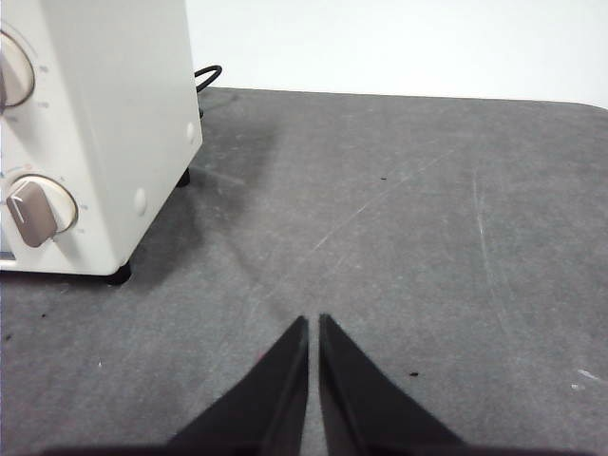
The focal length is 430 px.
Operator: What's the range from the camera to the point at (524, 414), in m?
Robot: 0.228 meters
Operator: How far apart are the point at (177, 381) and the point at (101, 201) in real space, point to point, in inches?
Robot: 4.3 inches
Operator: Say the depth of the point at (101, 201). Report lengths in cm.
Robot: 24.1 centimeters
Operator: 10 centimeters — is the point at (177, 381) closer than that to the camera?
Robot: no
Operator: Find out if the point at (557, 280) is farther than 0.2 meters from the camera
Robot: yes
